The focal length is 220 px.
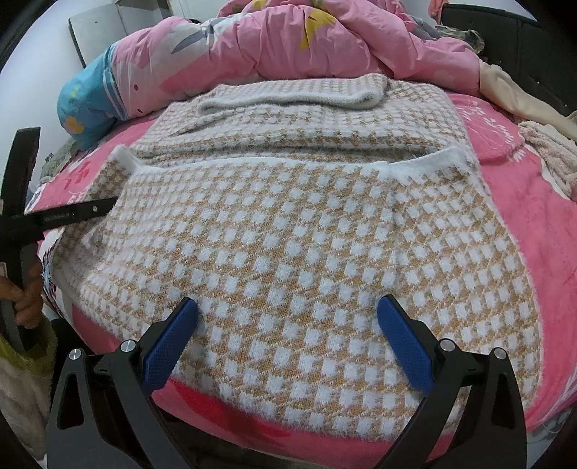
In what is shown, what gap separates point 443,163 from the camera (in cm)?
12.9

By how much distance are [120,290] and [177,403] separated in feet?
0.265

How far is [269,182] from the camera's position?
0.143 meters

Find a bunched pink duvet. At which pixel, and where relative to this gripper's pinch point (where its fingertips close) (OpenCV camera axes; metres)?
(289, 47), offset (0.006, -0.435, 0.206)

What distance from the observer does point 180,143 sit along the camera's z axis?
7.83 inches

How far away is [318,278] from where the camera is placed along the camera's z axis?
11.3 cm

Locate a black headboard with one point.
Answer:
(523, 47)

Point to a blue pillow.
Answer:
(87, 108)

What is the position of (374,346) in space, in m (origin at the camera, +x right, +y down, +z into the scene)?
(0.043, 0.052, 0.092)

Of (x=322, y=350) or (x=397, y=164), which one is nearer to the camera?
(x=322, y=350)

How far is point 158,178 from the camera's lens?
0.577 ft

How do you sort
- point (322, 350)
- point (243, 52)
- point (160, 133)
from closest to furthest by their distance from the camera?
point (322, 350) < point (160, 133) < point (243, 52)

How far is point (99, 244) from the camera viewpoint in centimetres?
16.2

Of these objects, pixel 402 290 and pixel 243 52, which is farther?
pixel 243 52

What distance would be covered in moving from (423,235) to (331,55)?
0.430 metres

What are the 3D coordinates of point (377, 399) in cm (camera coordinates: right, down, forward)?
(4.2, 7.4, 7.6)

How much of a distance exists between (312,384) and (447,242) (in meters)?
0.111

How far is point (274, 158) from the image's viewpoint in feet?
0.514

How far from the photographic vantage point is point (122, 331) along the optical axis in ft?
0.335

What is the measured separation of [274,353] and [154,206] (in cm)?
14.6

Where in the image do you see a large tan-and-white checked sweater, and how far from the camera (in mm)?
(289, 231), 124 mm
